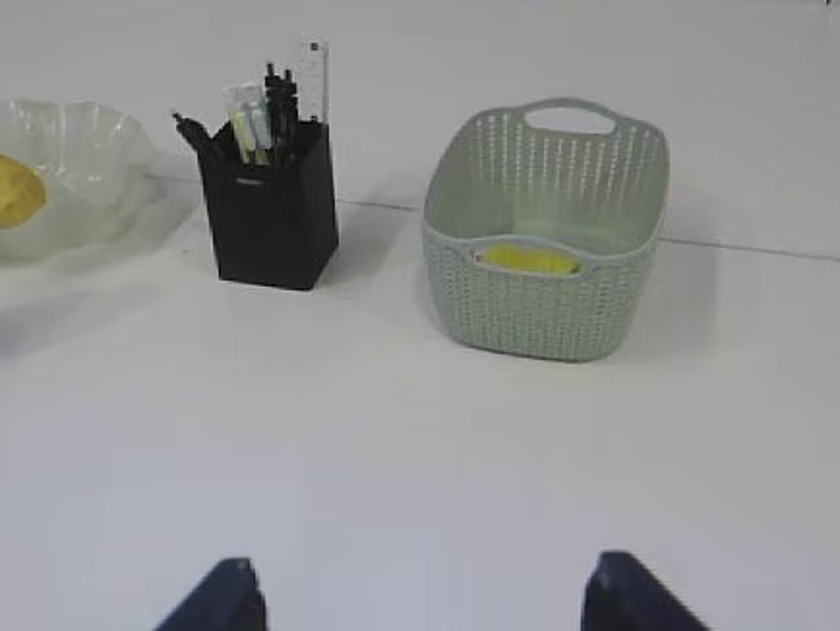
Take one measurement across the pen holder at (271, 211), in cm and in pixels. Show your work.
Real span ≈ 9.2 cm
Opposite edges: (208, 211), (334, 201)
Span in the image = √((334 - 208)² + (211 - 201)²) = 126 px
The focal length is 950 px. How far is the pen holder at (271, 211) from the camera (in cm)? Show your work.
Distance from the camera = focal length × real span / span in the image = 950 × 9.2 / 126 = 69.4 cm
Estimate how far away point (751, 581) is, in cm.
48.8
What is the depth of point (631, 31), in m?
1.089
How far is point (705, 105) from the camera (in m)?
0.936
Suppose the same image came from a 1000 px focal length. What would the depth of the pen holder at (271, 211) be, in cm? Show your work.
Distance from the camera = focal length × real span / span in the image = 1000 × 9.2 / 126 = 73.0 cm
